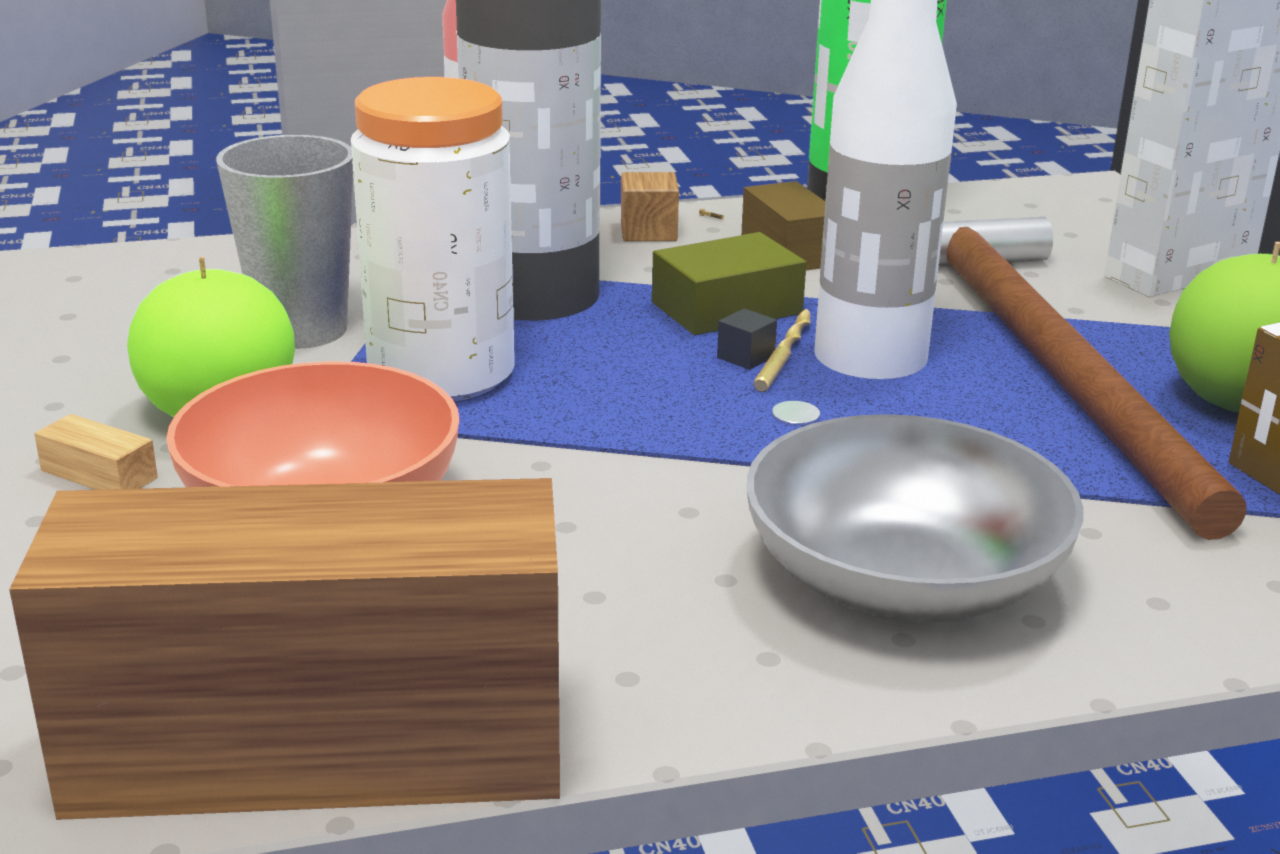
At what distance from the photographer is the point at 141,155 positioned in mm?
3507

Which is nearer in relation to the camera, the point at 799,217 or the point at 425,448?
the point at 425,448

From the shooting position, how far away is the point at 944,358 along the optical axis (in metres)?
0.839

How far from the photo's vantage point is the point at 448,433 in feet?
2.180

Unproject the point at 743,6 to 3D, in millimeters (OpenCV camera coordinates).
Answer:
(259, -1054, 3958)

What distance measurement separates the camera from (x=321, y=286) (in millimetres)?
827

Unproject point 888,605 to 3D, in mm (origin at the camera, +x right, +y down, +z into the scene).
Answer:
(93, 67, 592)

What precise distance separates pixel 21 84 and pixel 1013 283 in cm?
341.5

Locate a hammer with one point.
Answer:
(1088, 369)

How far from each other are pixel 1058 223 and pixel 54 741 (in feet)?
2.414

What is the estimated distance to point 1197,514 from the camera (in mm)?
676

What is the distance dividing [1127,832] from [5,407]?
4.137 ft

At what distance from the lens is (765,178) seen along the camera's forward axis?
3.440 metres

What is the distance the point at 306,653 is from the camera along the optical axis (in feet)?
1.628

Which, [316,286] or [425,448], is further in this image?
[316,286]

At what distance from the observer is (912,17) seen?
74.3 cm

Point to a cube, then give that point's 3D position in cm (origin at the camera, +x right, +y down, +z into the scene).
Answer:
[649, 206], at (0.6, -13.6, 97.7)

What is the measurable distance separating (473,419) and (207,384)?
4.97 inches

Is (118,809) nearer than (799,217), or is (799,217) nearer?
(118,809)
